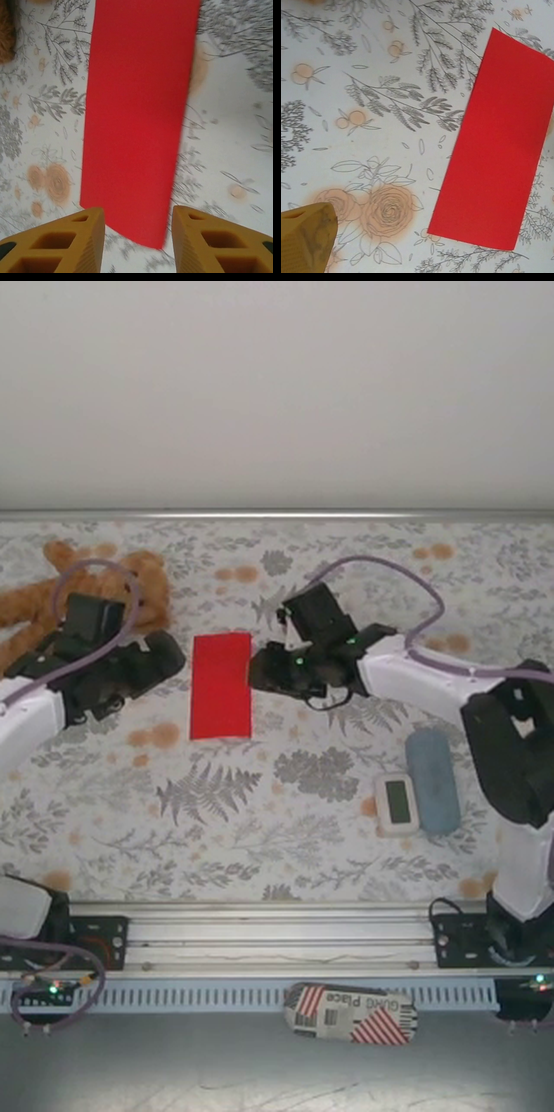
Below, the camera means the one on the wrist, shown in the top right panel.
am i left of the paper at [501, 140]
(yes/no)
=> yes
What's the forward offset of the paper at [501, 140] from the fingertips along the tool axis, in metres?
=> Roughly 0.144 metres.
